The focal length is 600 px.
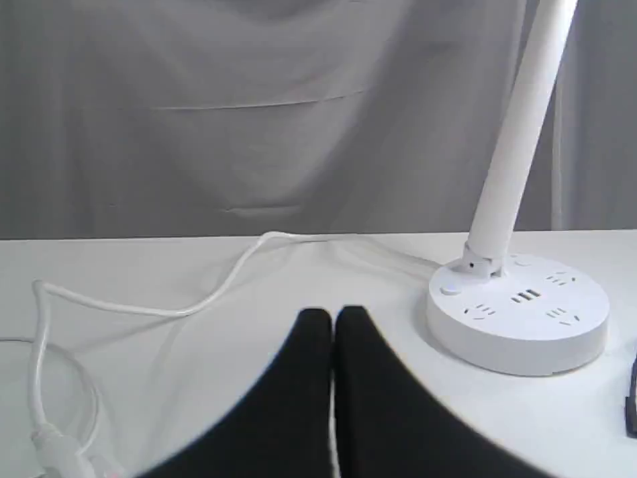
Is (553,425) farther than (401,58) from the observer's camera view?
No

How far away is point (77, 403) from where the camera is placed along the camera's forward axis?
0.46m

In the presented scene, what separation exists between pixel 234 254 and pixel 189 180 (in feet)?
2.99

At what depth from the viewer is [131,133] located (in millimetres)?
1510

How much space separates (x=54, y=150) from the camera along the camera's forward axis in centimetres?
155.0

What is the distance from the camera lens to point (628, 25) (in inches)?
49.82

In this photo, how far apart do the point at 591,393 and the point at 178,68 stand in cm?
124.7

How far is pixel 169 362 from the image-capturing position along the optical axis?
500 millimetres

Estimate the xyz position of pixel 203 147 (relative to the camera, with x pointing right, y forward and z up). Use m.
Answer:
(-0.288, 1.501, 0.229)

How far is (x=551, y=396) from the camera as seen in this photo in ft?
1.44

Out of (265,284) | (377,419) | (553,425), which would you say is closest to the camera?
(377,419)

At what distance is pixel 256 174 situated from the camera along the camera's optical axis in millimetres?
1511

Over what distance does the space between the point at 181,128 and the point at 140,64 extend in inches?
7.02

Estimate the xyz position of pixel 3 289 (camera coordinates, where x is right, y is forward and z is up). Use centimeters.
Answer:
(-31.9, 62.5, -5.1)

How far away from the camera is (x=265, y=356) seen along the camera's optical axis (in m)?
0.50

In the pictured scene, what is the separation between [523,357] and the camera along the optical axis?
1.487ft

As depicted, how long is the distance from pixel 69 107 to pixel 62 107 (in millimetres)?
19

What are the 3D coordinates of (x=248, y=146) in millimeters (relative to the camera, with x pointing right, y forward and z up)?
(-175, 1488, 230)

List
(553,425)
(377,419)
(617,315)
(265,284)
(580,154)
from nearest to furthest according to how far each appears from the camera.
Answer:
1. (377,419)
2. (553,425)
3. (617,315)
4. (265,284)
5. (580,154)

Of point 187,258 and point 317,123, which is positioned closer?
point 187,258

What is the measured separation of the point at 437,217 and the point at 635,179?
0.45 m

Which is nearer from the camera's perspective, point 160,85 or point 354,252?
point 354,252

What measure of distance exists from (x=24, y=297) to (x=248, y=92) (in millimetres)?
937
